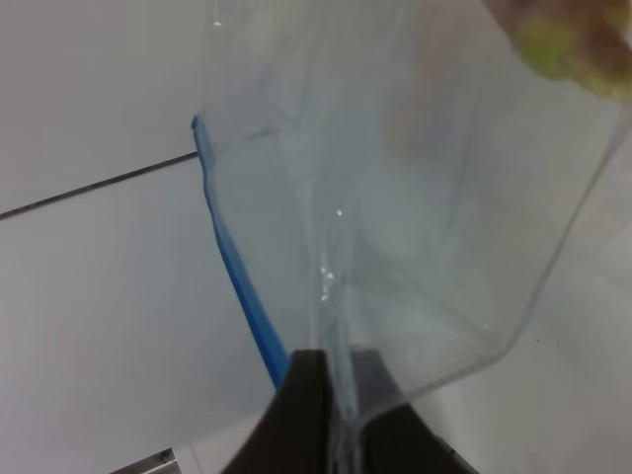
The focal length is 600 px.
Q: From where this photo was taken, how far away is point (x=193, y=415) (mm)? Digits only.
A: 494
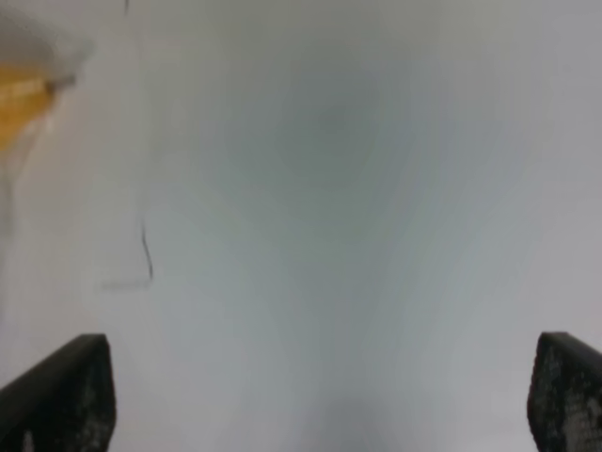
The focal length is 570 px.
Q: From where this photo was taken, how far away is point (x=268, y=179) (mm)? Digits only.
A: 370
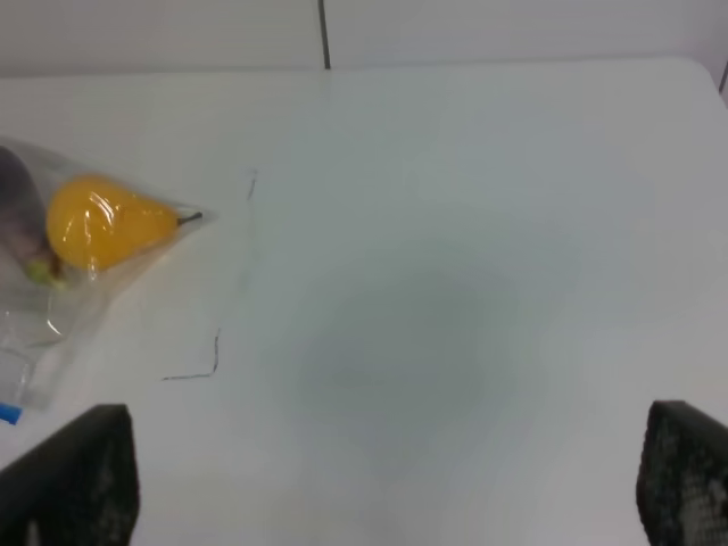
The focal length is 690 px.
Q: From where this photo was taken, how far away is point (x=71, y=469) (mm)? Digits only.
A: 97
